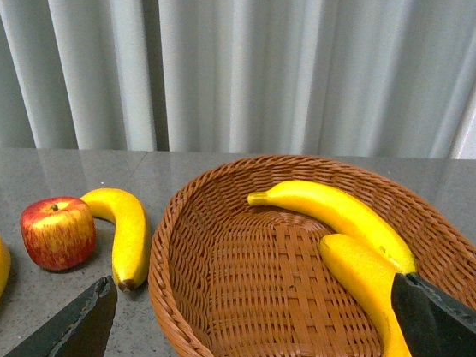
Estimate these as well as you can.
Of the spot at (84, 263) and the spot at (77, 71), the spot at (84, 263) is lower.
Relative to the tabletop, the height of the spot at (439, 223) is 6.5 cm.
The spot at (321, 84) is 12.0 cm above the tabletop.
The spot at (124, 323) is 0.0 cm above the tabletop.
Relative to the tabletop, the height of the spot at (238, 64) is 15.1 cm.
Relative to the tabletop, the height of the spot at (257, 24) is 21.1 cm.
